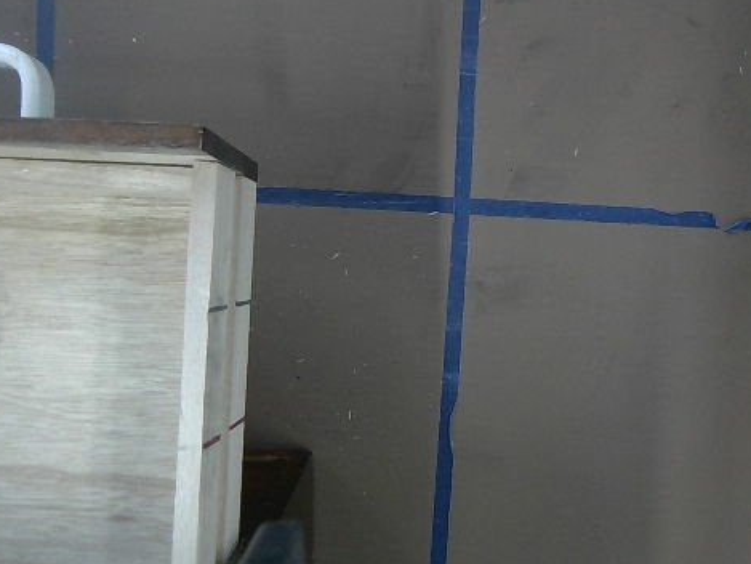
(1) Relative to the gripper, how far over to the left or right is the white bar handle?
1) right by 19.8 centimeters
2) left by 19.8 centimeters
Solution: 2) left by 19.8 centimeters
(2) If we only count the gripper's forward direction, how far is the white bar handle from the fingertips?
1) 59.9 centimeters
2) 16.7 centimeters
3) 31.7 centimeters
Solution: 2) 16.7 centimeters
